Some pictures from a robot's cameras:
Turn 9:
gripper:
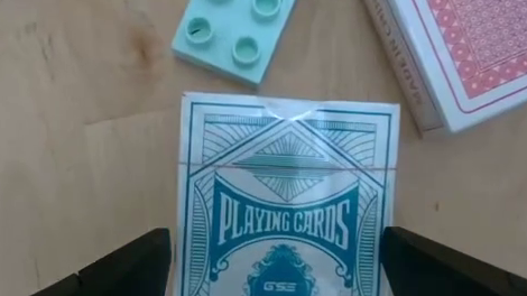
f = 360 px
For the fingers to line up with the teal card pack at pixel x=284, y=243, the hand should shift 0.2 centimetres to the right.
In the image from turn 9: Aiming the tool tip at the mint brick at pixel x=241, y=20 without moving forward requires 1.0 centimetres to the left and 6.2 centimetres up.
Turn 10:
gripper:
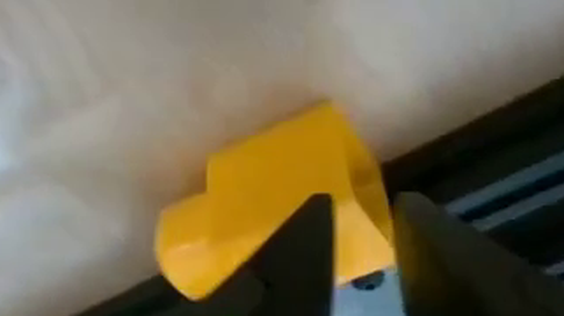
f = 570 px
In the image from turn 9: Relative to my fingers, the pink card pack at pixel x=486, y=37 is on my right.
